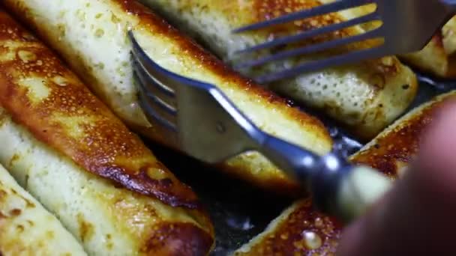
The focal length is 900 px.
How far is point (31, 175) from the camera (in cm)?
26.3
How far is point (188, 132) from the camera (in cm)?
24.7
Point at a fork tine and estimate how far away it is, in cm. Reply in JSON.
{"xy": [311, 49], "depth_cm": 28.4}
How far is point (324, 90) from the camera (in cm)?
29.2
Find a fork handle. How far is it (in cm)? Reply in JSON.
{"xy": [328, 178], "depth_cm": 19.5}
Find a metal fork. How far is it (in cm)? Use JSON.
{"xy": [238, 135], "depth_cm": 22.2}
